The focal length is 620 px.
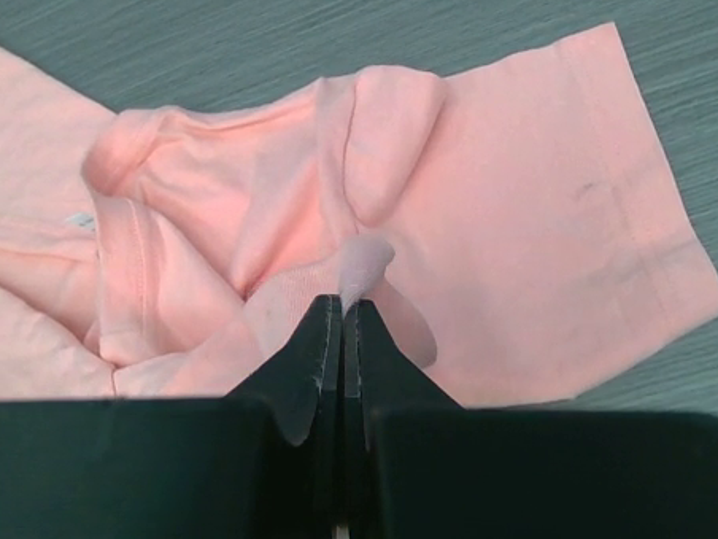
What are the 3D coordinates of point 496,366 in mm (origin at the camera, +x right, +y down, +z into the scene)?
(60, 42, 274)

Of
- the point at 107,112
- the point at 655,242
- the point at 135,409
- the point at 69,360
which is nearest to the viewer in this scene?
the point at 135,409

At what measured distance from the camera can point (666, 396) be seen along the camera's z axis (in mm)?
251

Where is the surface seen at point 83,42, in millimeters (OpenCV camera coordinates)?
(-184, -151, 405)

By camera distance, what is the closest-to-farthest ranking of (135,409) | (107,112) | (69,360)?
1. (135,409)
2. (69,360)
3. (107,112)

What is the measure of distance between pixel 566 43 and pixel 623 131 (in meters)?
0.056

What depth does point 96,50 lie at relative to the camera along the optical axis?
39.9 centimetres

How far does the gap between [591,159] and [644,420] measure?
27.3cm

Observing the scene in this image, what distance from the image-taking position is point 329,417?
3.21 inches

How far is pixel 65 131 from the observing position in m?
0.385

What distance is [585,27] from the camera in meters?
0.305

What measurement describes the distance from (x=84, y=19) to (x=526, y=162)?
31.3cm

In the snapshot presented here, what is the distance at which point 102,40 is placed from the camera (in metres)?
0.400

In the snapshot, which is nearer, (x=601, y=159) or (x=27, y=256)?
(x=601, y=159)

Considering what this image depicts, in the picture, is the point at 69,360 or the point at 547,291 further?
the point at 69,360

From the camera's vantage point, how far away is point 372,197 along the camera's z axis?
11.88 inches

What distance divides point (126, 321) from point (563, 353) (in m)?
0.202

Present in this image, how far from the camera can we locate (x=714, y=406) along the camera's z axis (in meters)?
0.246

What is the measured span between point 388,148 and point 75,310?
0.629ft

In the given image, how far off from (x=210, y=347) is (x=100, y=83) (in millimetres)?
215

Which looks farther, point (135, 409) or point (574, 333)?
point (574, 333)

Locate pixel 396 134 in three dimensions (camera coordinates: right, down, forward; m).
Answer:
(0.018, -0.066, 0.302)

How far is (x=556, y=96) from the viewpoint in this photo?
0.298 metres
